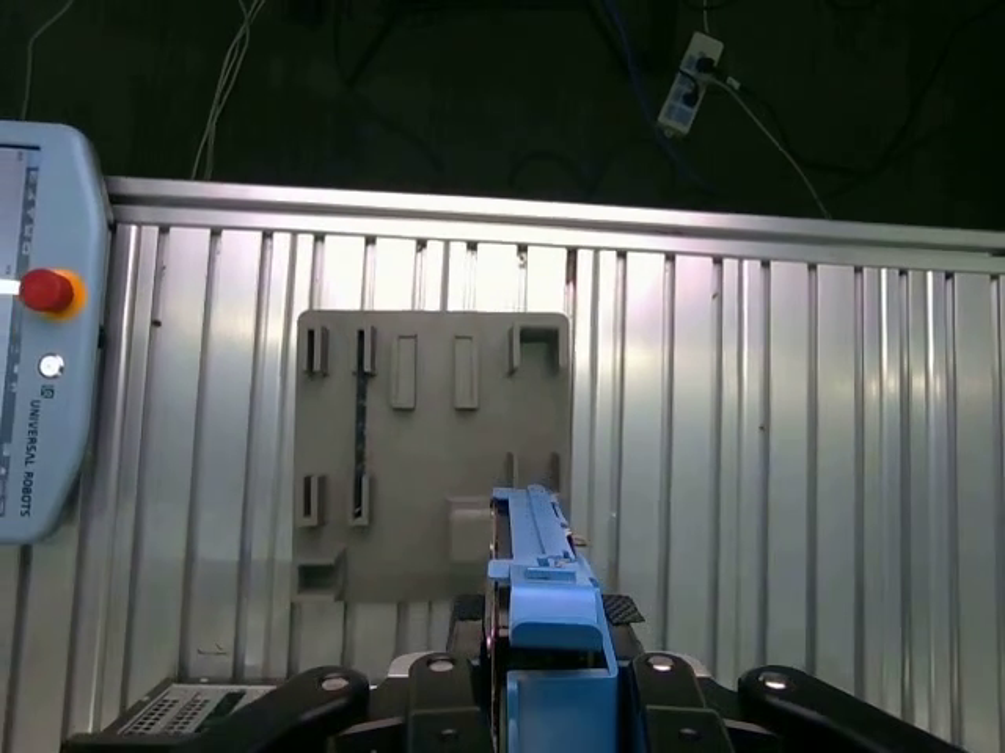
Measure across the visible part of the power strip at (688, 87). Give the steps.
True span ≈ 24.4 cm
Opposite edges: (668, 135), (710, 37)
Apparent span = √((710 − 668)² + (135 − 37)²) = 107 px
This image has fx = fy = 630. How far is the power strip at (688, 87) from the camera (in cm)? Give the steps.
Depth = focal length × true span ÷ apparent span = 630 × 24.4 ÷ 107 = 143.7 cm
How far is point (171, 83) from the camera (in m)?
1.344
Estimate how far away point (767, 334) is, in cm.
50.4
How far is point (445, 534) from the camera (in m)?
0.467
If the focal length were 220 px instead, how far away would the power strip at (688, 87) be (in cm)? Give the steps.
Depth = focal length × true span ÷ apparent span = 220 × 24.4 ÷ 107 = 50.2 cm
